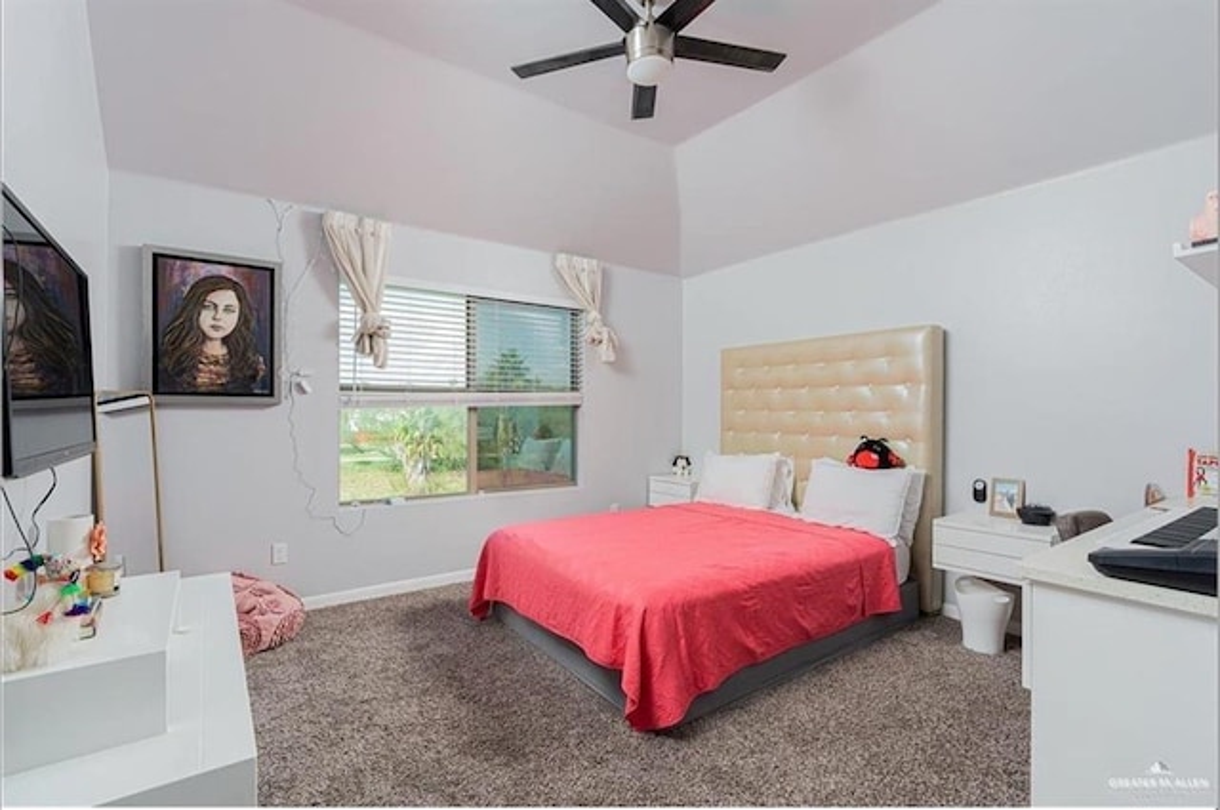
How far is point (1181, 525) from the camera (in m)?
1.318
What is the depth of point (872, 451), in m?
3.461
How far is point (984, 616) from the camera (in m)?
2.801
